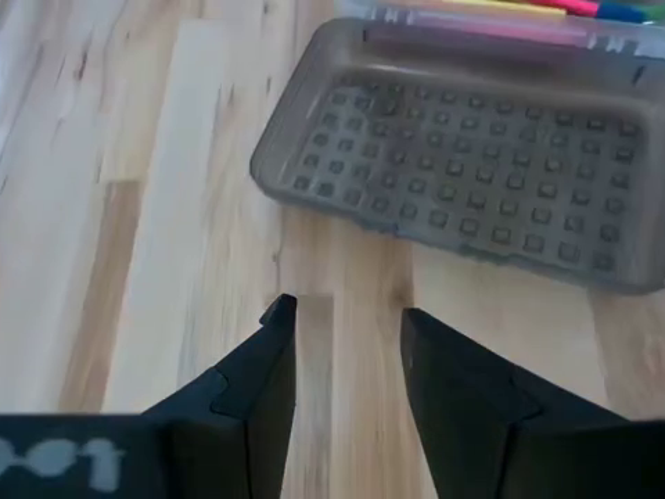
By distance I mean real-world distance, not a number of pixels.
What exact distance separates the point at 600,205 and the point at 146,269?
26.9 centimetres

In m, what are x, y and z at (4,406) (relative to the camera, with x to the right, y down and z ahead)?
(-0.195, 0.094, 0.255)

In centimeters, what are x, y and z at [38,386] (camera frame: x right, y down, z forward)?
(-17.6, 8.1, 25.7)

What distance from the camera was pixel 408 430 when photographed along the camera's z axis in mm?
222

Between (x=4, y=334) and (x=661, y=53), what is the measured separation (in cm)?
44.8

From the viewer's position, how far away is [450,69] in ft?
0.995

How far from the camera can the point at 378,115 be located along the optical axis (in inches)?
11.72

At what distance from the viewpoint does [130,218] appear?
0.294m

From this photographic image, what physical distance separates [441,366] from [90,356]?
24.7 cm

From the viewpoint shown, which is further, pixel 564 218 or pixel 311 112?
pixel 311 112

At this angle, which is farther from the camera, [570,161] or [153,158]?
[153,158]

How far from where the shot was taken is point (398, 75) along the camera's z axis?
308mm

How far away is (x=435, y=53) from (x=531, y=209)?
0.423 feet

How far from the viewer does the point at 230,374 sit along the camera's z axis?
0.071m

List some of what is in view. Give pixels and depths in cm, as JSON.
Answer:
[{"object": "lid", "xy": [484, 153], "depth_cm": 27.6}]

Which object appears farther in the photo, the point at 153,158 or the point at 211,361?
the point at 153,158

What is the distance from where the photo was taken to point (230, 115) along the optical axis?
1.034 ft

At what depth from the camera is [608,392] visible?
217 millimetres
